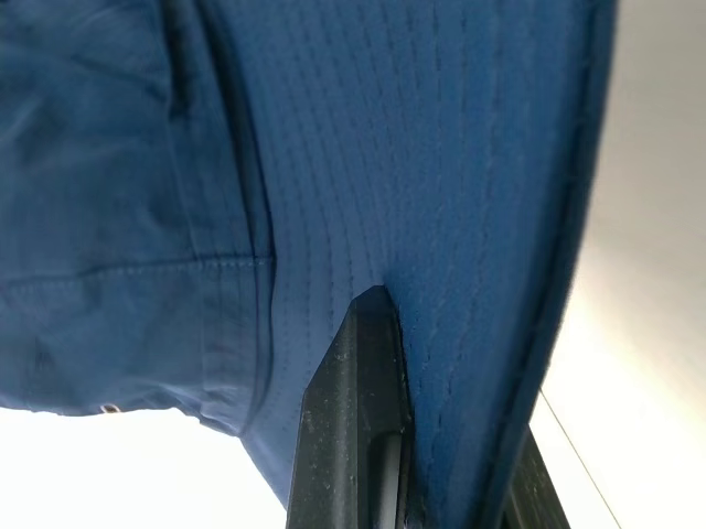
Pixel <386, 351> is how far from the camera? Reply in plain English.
The depth is 69 mm.

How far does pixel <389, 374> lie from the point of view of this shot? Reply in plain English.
Around 66 mm.

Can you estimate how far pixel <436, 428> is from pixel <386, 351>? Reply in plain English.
Around 14 mm.

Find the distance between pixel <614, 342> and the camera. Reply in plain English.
Depth: 202 mm.

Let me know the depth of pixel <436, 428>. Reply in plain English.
Its depth is about 61 mm.

